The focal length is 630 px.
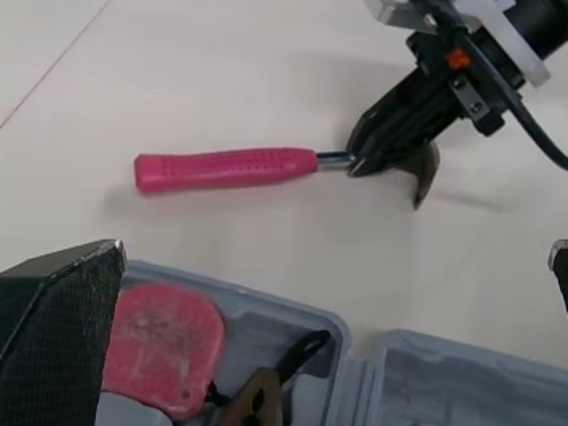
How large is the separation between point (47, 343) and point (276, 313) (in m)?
0.220

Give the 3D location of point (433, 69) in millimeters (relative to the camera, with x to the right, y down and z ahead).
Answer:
(77, -74, 322)

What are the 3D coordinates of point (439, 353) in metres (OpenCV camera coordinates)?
(0.068, 0.062, 0.276)

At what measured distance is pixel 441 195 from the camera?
1.199 ft

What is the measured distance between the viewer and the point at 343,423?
252mm

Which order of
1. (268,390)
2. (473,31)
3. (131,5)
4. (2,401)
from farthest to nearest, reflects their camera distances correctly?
(131,5) → (473,31) → (268,390) → (2,401)

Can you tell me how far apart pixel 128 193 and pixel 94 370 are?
10.74 inches

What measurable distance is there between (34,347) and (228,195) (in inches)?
11.33

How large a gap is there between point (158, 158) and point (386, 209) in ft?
0.430

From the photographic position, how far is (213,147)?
38.1cm

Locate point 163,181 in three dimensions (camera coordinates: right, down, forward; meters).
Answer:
(-0.066, -0.018, 0.342)

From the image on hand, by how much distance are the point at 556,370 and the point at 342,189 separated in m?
0.150

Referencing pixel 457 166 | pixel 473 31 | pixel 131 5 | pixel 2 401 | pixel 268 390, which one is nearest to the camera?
pixel 2 401

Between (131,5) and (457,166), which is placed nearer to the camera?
(457,166)

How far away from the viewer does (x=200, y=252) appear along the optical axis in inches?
12.76

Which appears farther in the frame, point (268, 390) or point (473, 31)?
point (473, 31)

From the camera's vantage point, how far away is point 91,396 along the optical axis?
8.5 cm

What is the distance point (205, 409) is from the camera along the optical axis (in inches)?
10.20

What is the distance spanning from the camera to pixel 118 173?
1.189 ft

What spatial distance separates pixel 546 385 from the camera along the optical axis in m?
0.271

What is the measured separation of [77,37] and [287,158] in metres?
0.206

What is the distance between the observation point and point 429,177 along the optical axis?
0.368 meters

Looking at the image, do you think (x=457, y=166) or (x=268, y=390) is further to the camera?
(x=457, y=166)
